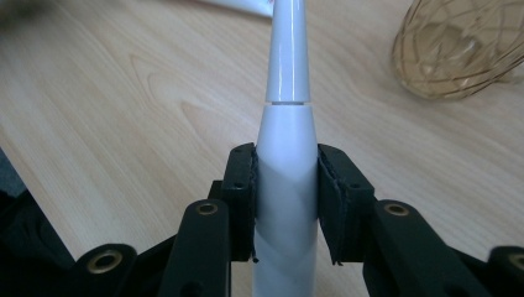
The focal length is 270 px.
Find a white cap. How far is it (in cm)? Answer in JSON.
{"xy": [288, 72], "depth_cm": 8.8}
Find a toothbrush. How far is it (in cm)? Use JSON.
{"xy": [286, 144], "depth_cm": 8.8}
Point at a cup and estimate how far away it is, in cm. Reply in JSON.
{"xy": [459, 45], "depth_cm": 14.9}
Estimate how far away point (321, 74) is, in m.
0.207
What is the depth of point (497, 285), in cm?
5.6
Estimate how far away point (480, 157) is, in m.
0.175
